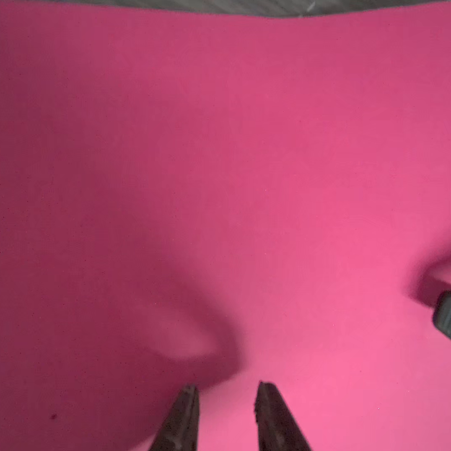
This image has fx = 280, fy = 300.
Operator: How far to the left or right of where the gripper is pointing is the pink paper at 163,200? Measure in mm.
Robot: left: 17
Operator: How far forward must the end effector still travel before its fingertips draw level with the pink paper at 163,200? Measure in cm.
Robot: 1.4
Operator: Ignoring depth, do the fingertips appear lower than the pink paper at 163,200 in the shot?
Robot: yes
